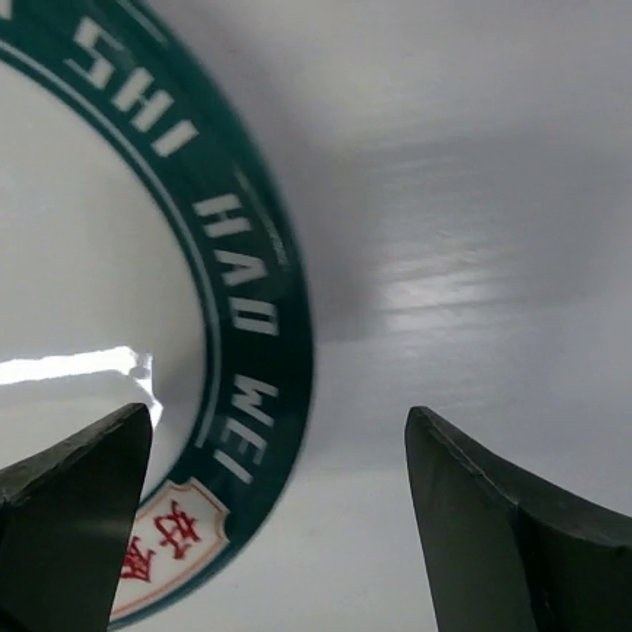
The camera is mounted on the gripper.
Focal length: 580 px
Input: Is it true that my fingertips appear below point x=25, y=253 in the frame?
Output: Yes.
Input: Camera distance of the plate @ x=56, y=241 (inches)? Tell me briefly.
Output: The plate @ x=56, y=241 sits about 6.0 inches away.
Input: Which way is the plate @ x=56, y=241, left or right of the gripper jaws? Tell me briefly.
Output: Left, that's it.
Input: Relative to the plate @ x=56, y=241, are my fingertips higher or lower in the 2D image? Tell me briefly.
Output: The fingertips are lower in the 2D image.
